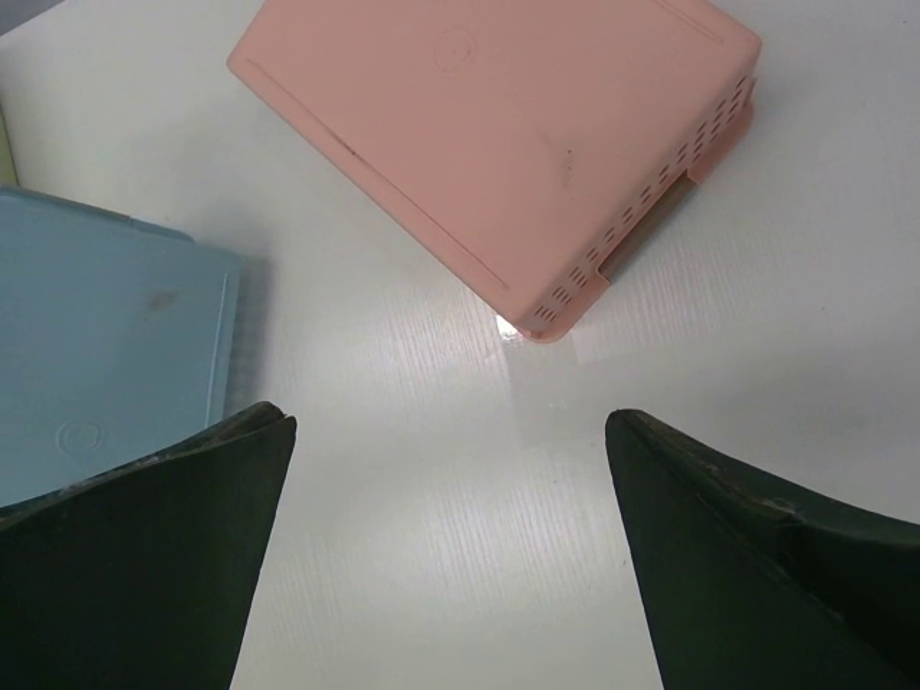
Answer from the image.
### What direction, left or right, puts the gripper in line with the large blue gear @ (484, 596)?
I can't answer that: there isn't a large blue gear in the photo.

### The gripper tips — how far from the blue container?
0.280 metres

